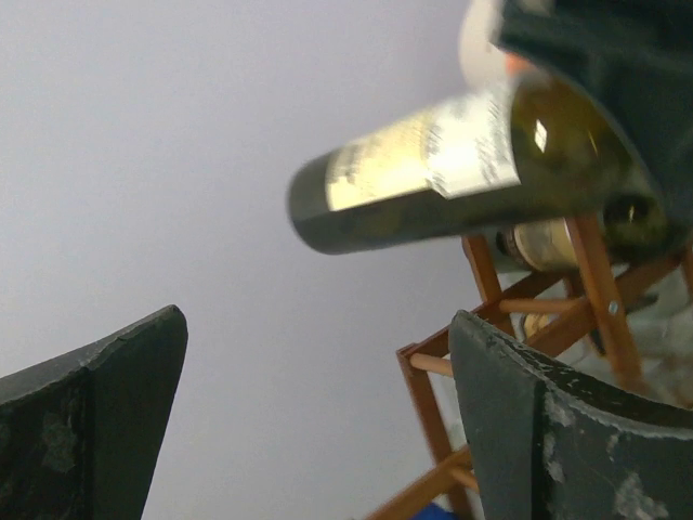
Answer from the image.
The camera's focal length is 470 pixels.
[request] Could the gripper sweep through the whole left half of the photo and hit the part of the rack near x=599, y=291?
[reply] no
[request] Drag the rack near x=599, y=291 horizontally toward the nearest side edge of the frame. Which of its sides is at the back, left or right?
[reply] left
